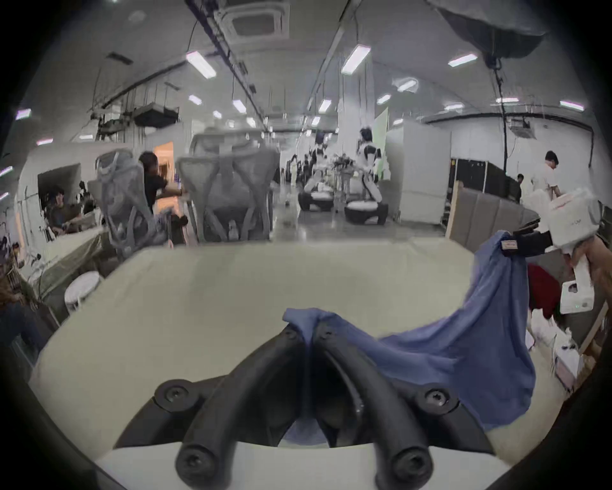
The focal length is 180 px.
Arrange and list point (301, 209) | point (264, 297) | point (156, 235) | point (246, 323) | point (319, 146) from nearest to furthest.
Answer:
point (246, 323), point (264, 297), point (156, 235), point (319, 146), point (301, 209)

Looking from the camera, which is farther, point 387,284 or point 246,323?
point 387,284

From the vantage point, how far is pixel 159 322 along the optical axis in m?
0.377

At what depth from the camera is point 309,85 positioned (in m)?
5.112

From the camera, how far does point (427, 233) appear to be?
2.473 meters

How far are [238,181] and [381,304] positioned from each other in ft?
2.553

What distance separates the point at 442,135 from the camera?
82.97 inches

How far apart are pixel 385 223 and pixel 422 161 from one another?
49.55 inches

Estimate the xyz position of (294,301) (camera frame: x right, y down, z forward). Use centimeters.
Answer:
(-3.5, 16.2, 51.2)

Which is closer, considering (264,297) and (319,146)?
(264,297)

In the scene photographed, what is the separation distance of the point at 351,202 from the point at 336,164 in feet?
2.600

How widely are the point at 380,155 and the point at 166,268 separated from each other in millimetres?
2949

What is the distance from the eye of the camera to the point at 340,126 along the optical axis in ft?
15.575

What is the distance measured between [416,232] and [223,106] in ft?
23.759

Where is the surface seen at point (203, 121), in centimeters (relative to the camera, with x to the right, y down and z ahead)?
(-372.4, -449.2, 488.5)

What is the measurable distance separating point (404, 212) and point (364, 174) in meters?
0.956

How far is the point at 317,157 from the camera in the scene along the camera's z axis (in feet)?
10.244

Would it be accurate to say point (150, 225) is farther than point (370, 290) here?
Yes

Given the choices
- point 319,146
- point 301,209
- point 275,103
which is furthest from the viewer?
point 275,103

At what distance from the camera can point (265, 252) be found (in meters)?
0.806

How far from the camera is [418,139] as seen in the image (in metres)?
2.238

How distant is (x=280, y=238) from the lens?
2.252m

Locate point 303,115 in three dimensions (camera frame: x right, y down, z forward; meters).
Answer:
(-0.132, -5.072, 5.900)
